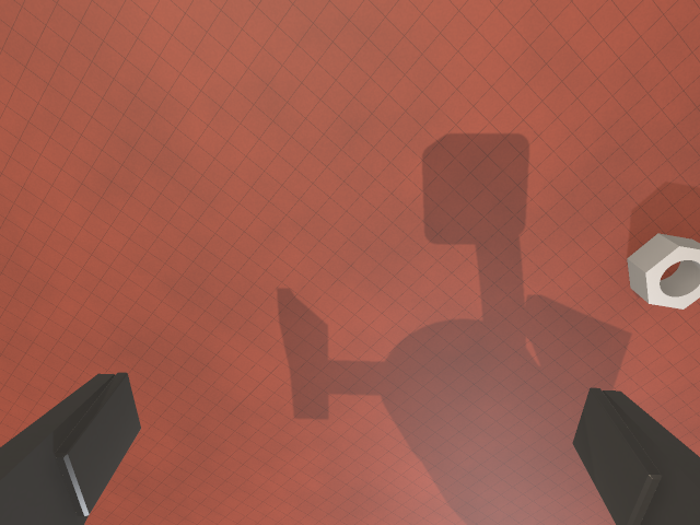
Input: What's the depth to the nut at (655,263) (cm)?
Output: 17.1
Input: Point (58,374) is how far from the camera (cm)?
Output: 21.7
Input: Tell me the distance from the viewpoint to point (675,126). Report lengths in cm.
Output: 16.2
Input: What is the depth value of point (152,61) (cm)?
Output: 15.6
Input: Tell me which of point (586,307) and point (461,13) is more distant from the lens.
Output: point (586,307)
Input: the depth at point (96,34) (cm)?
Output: 15.3
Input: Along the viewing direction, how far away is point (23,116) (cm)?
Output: 16.5
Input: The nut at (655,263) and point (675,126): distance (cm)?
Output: 5.1
